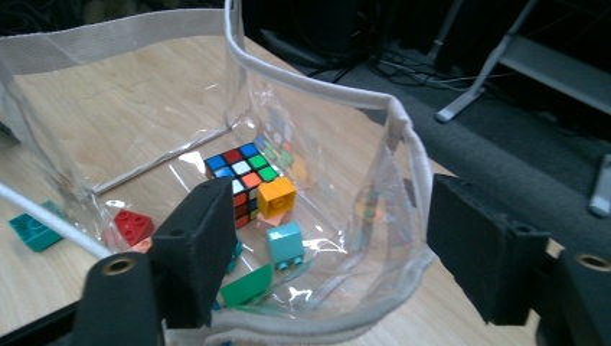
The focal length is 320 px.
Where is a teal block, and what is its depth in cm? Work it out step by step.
Pixel: (283, 237)
Endpoints: (279, 227), (291, 262)
Size in the image = √((291 - 279)² + (262 - 227)²) = 37 px
True size ≈ 3.5 cm
Distance = focal length · true size / size in the image = 320 · 3.5 / 37 = 30.3 cm
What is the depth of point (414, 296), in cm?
31.4
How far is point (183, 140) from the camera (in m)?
0.40
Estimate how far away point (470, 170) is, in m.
1.43
